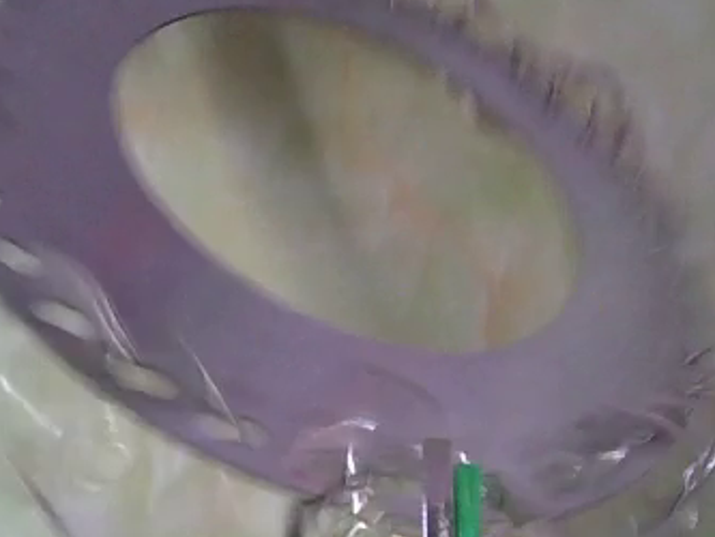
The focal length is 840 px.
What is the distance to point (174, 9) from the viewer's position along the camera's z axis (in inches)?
7.57

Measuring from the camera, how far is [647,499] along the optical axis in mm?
186

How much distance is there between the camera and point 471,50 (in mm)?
203

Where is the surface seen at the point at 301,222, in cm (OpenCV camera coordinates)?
(-1.2, -1.1, 19.2)

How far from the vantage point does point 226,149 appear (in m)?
0.194

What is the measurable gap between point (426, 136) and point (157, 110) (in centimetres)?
6.2

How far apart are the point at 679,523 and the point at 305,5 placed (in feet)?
0.489

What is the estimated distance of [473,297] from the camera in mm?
192

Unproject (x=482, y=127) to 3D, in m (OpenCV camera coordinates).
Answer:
(0.030, -0.034, 0.200)

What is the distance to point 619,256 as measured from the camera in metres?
0.195

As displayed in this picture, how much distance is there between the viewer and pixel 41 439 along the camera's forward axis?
0.178m

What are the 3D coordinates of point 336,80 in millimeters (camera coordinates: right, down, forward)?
(-5, -45, 199)

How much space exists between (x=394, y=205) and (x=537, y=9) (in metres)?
0.064

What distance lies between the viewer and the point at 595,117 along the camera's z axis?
203 mm

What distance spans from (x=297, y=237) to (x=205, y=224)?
0.067 feet

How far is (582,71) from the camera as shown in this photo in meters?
0.205

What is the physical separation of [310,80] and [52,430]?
95mm

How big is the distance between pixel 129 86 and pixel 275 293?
0.058 m
